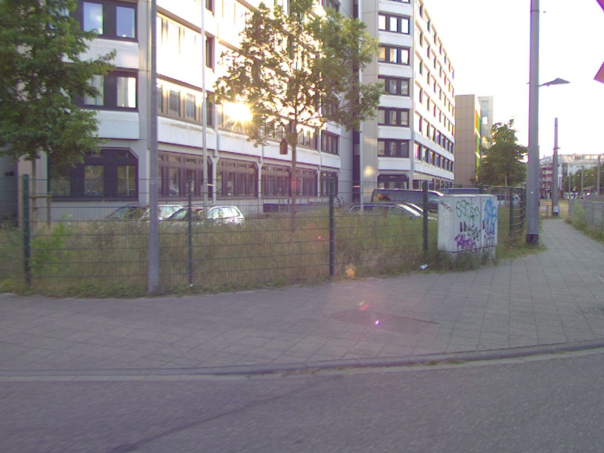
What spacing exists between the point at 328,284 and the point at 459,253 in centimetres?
348

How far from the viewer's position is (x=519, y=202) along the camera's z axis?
14.9 metres

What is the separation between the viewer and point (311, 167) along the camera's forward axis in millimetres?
46245

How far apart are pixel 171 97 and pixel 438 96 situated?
5217 cm

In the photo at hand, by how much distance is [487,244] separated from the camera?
37.9 ft

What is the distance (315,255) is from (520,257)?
18.4 feet

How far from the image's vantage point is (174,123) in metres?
26.9

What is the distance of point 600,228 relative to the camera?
1947cm

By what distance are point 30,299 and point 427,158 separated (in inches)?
2493

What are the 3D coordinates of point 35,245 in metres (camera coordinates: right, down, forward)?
(-4.06, 0.27, 8.07)

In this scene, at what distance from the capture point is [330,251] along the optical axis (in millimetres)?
9355

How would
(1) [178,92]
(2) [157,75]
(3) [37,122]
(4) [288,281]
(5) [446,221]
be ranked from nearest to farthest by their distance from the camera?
(2) [157,75] → (4) [288,281] → (5) [446,221] → (3) [37,122] → (1) [178,92]

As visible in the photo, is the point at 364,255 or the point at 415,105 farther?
the point at 415,105

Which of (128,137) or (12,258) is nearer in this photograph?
(12,258)

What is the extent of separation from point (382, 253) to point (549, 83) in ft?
28.0

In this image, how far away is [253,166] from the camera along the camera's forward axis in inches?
1409

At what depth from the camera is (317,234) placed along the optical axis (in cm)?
1121

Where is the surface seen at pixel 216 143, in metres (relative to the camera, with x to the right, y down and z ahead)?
(-4.93, -4.61, 30.65)

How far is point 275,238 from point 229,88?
303cm

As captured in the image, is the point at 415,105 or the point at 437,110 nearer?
the point at 415,105

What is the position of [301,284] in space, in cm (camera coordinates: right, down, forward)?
(-1, 89, 857)

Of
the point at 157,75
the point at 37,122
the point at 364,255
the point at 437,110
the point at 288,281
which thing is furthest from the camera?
the point at 437,110

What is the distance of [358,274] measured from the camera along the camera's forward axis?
30.5 feet
